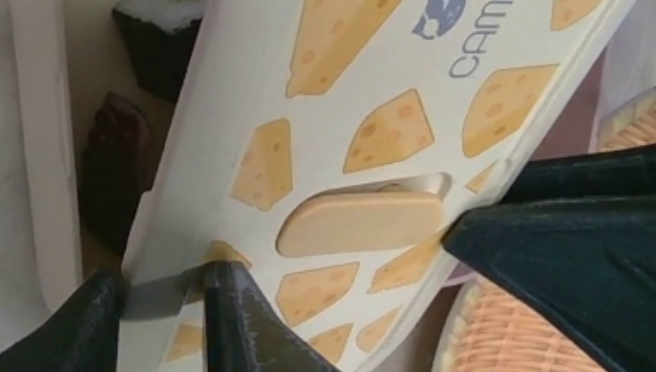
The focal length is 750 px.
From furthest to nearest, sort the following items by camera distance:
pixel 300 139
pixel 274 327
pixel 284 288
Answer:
pixel 284 288 > pixel 300 139 > pixel 274 327

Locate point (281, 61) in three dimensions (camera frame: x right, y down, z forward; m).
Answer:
(-0.008, -0.020, 0.118)

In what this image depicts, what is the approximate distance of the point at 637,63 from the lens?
1.231 ft

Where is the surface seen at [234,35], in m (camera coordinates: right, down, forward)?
(-0.015, -0.023, 0.113)

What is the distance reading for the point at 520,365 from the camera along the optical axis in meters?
0.390

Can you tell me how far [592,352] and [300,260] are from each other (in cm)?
8.0

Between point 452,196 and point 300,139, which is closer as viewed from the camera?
point 300,139

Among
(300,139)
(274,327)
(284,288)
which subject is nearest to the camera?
(274,327)

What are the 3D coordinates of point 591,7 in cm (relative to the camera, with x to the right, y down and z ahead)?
(5.0, -3.4, 15.0)

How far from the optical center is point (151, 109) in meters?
0.210

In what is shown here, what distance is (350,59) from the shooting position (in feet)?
0.413

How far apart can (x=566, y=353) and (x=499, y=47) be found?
295mm

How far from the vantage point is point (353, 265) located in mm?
168

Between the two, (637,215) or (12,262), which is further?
(12,262)

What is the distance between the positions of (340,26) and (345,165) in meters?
0.033

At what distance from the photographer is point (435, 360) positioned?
32.4 cm

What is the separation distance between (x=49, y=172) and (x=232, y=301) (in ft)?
0.286

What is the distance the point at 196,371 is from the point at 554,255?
0.087 metres

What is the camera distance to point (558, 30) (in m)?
0.149

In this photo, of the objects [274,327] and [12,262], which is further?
[12,262]

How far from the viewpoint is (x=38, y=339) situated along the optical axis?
9.8cm

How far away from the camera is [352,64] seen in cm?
12.7

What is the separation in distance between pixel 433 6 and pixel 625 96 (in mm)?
279
